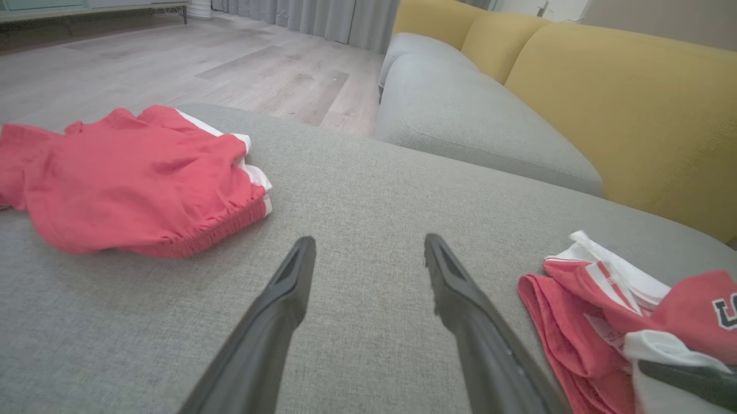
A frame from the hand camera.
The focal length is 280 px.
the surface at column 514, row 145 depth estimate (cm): 67
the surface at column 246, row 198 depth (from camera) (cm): 21
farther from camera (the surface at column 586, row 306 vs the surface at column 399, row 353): surface at column 586, row 306
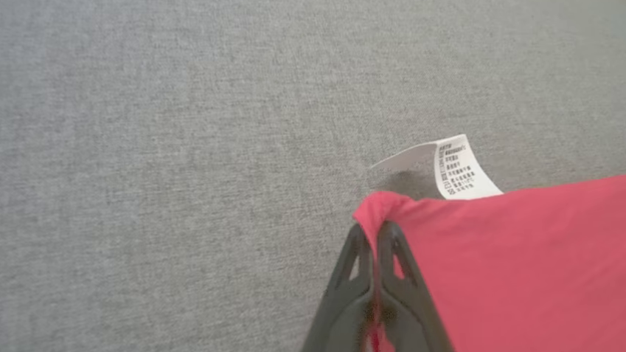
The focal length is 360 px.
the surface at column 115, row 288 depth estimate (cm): 13
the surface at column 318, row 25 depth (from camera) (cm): 20
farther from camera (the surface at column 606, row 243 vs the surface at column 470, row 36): surface at column 470, row 36
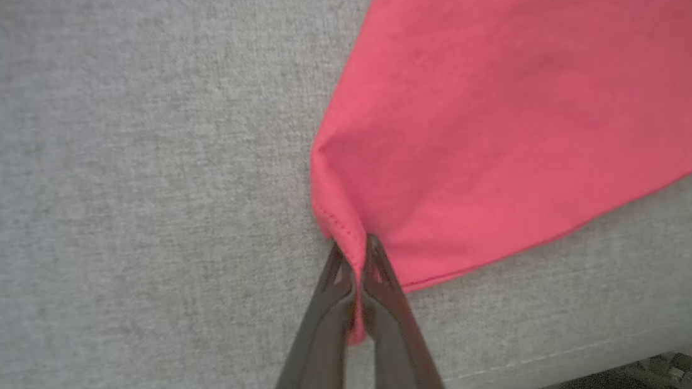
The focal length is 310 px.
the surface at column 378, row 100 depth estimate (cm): 10
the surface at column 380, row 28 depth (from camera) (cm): 10
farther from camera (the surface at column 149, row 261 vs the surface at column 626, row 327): surface at column 626, row 327
